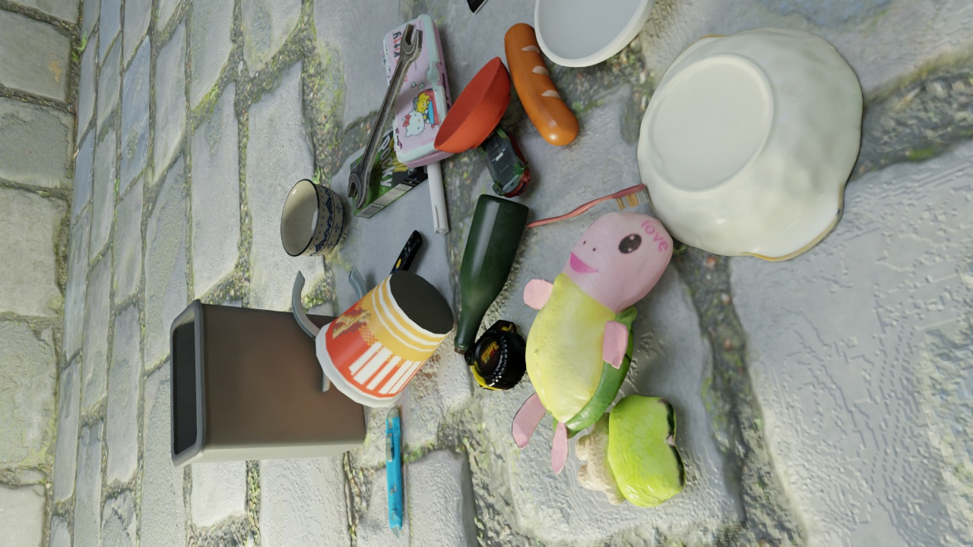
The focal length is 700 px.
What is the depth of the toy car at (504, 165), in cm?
75.5
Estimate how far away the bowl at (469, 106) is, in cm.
77.7
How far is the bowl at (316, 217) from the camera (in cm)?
103.9
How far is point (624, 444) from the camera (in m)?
0.570
